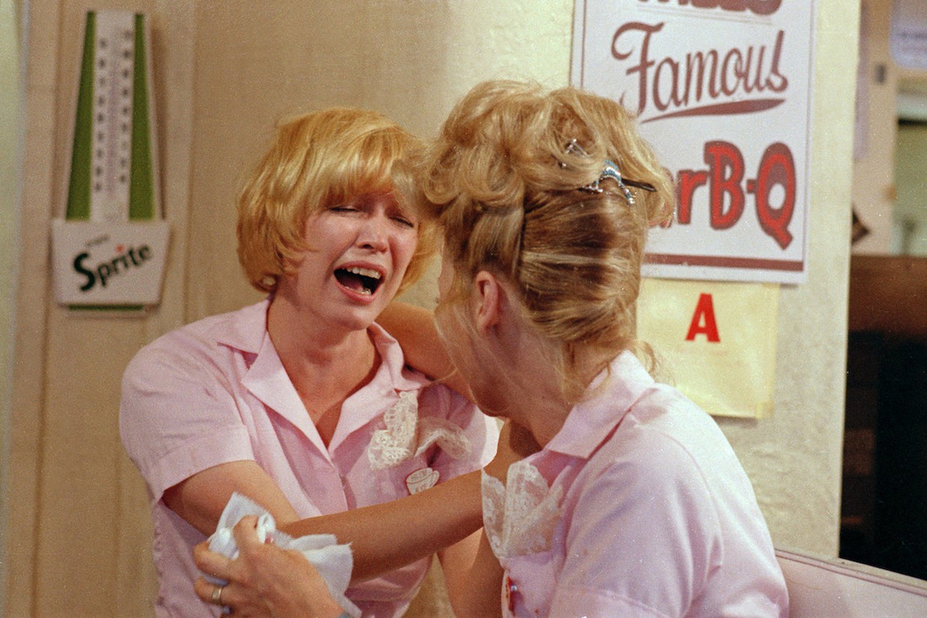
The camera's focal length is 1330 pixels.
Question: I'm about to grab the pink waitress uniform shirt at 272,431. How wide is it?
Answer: approx. 38.0 cm

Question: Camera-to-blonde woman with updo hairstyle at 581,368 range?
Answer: approx. 117.1 cm

